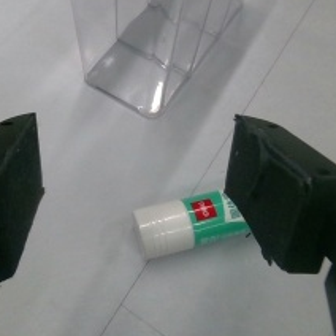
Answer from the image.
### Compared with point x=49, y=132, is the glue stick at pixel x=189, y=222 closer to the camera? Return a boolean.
true

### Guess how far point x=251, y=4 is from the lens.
approximately 10.6 inches

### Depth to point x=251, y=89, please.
approximately 9.3 inches

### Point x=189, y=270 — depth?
approximately 7.3 inches

